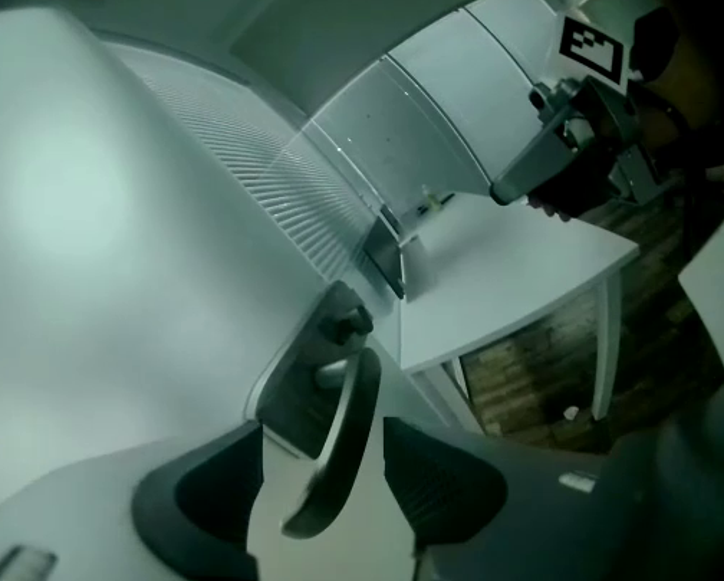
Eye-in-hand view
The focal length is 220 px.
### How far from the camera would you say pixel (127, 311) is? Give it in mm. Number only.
119

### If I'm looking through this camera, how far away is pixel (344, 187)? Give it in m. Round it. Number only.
1.26

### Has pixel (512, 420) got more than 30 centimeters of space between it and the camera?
yes

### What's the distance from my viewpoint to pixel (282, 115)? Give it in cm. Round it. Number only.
115

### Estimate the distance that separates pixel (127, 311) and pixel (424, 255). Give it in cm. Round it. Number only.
101

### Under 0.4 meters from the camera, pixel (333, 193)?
no

